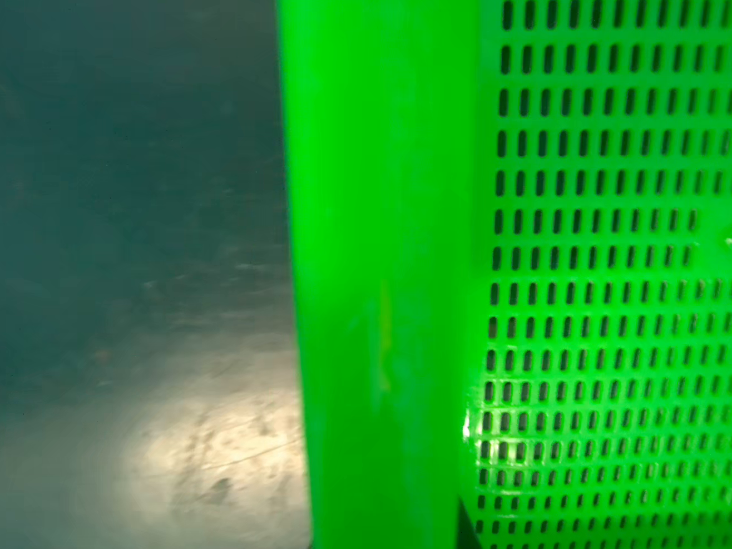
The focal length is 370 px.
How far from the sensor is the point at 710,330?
0.434 ft

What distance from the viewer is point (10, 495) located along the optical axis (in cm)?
15.5

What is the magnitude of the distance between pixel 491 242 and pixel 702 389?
0.329ft

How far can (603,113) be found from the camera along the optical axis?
11.5cm

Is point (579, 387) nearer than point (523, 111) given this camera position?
No

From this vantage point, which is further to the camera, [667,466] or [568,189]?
[667,466]

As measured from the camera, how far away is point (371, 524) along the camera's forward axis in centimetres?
5.5

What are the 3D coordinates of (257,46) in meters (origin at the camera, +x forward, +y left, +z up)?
(0.117, 0.033, 0.066)

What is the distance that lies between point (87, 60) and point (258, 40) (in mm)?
53

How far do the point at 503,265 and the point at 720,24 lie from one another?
0.093 meters

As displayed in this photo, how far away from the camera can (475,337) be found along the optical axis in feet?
0.431

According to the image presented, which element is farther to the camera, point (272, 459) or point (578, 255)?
point (272, 459)

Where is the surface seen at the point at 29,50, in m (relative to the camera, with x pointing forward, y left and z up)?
(0.118, 0.103, 0.064)

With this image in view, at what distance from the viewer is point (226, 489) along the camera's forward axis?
154 mm

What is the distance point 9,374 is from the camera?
143 millimetres

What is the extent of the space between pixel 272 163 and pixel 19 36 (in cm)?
8.2

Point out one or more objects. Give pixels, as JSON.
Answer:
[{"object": "green basket", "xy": [377, 305]}]

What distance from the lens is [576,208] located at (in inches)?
4.79
